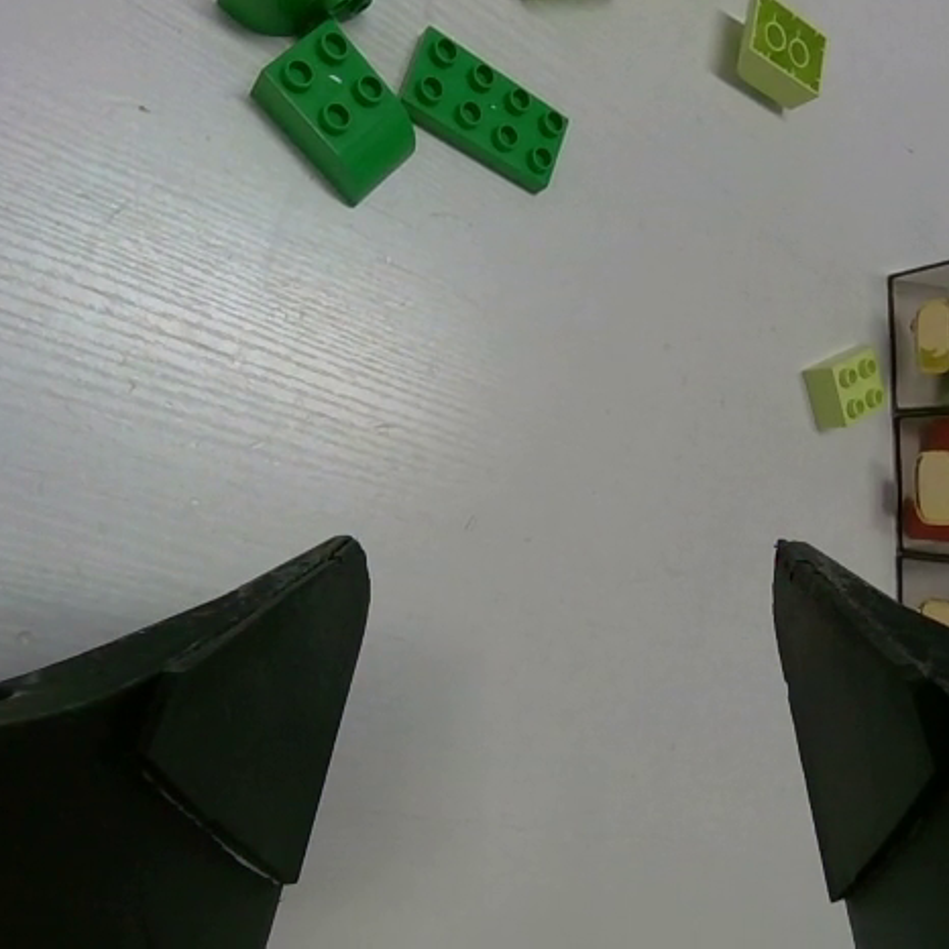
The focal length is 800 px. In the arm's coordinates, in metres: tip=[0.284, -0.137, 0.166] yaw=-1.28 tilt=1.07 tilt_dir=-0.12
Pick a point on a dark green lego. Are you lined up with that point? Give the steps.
Dark green lego: at (459, 98)
Where the gripper would land if lowered straight down: (313, 533)
Offset right in the picture ≈ 0.044 m
Offset up in the picture ≈ 0.160 m
Picture right, in the arm's axes = (cos(yaw), sin(yaw)) = (cos(-1.28), sin(-1.28)) = (0.287, -0.958)
Picture up, in the arm's axes = (-sin(yaw), cos(yaw)) = (0.958, 0.287)
Move = offset right * picture right + offset up * picture up = 0.044 * (0.287, -0.958) + 0.160 * (0.958, 0.287) = (0.166, 0.004) m
New position = tip + move = (0.284, -0.137) + (0.166, 0.004) = (0.450, -0.133) m
Length of the move = sqrt(0.166^2 + 0.004^2) = 0.166 m
Lined up (within 0.02 m)? 0.166 >= 0.02, so no
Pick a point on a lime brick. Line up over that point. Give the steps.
Lime brick: at (785, 51)
Where the gripper would land if lowered straight down: (313, 533)
Offset right in the picture ≈ 0.202 m
Offset up in the picture ≈ 0.224 m
Picture right, in the arm's axes = (cos(yaw), sin(yaw)) = (cos(-1.28), sin(-1.28)) = (0.287, -0.958)
Picture up, in the arm's axes = (-sin(yaw), cos(yaw)) = (0.958, 0.287)
Move = offset right * picture right + offset up * picture up = 0.202 * (0.287, -0.958) + 0.224 * (0.958, 0.287) = (0.273, -0.129) m
New position = tip + move = (0.284, -0.137) + (0.273, -0.129) = (0.557, -0.266) m
Length of the move = sqrt(0.273^2 + (-0.129)^2) = 0.302 m
Lined up to begin with (within 0.02 m)? 0.302 >= 0.02, so no
